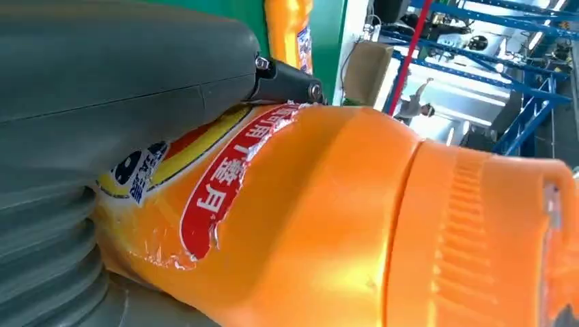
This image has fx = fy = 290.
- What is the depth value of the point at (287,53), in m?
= 0.455
